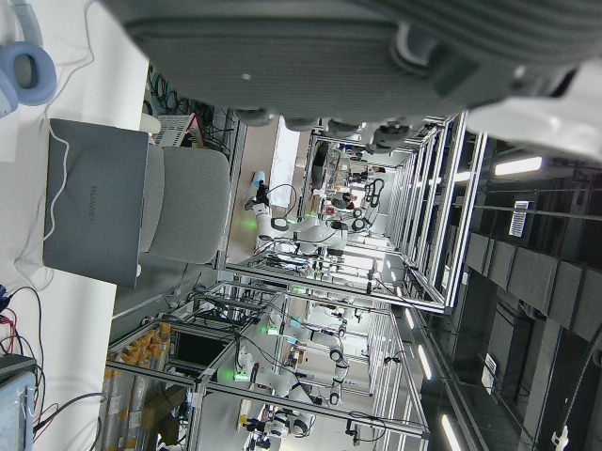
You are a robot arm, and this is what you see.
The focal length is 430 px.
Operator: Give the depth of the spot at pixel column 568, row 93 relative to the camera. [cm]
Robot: Approximately 9.1cm
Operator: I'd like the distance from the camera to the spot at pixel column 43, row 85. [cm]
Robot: Approximately 79.3cm
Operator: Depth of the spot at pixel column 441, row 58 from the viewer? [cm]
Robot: Approximately 8.5cm
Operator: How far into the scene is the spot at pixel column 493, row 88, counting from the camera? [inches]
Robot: Approximately 3.4in
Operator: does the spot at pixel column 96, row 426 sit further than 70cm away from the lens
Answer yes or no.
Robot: Yes
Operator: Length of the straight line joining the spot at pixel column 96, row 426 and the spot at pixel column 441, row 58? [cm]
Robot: Approximately 128.0cm
